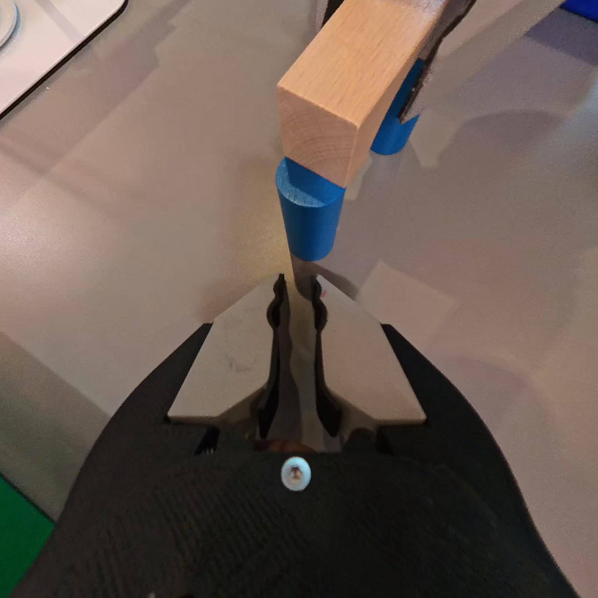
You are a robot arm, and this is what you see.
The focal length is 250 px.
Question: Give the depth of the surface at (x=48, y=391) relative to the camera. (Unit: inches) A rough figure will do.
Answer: 6 in

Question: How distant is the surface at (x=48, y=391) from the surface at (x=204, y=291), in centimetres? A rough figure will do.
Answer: 11 cm

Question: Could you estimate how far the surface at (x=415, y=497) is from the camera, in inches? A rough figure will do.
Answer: 2 in

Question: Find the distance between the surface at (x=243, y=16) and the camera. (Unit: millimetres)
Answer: 200 mm

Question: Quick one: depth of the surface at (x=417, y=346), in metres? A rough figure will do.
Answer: 0.15 m

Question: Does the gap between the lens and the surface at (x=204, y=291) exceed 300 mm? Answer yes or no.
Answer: no

